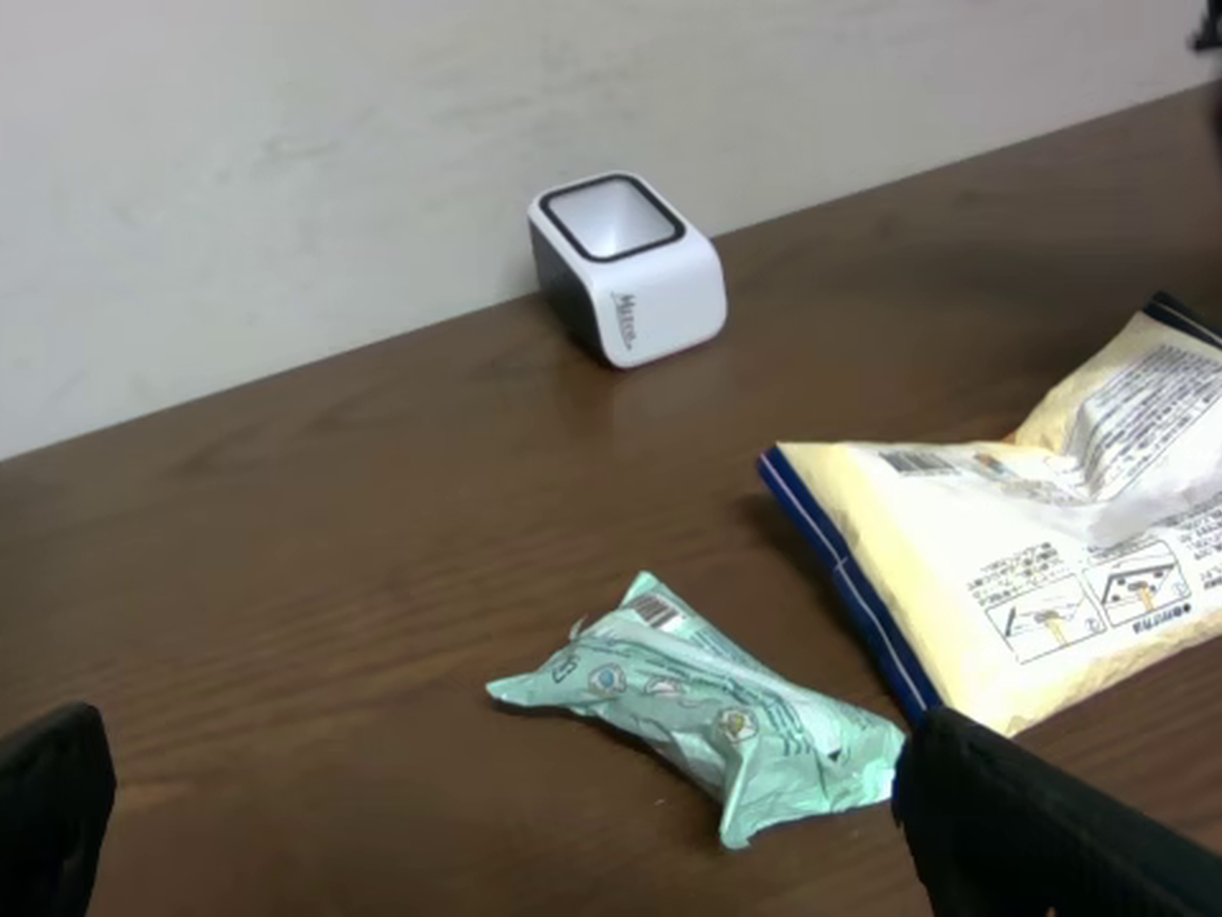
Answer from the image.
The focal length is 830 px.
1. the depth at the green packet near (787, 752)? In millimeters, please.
Around 241mm.
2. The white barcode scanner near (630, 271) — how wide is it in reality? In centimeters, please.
I'd put it at 10.7cm.
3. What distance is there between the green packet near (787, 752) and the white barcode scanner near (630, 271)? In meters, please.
Roughly 0.306m in a straight line.
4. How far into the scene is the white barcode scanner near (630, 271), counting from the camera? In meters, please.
About 0.477m.
